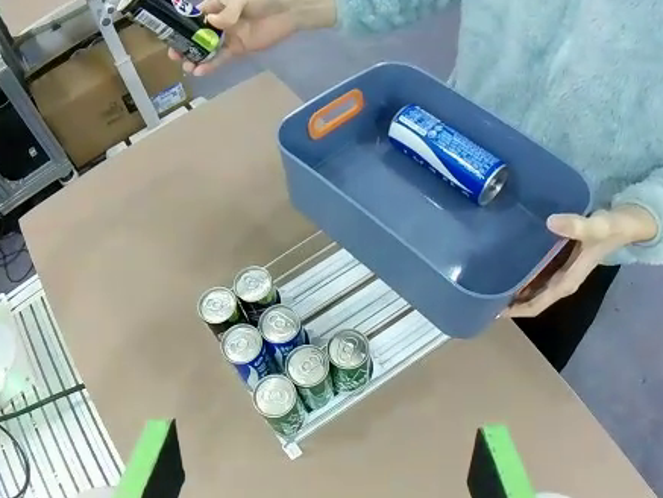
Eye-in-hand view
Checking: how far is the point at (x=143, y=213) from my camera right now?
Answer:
around 0.939 m
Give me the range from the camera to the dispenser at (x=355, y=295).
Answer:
around 0.823 m
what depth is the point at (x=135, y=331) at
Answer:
around 0.824 m
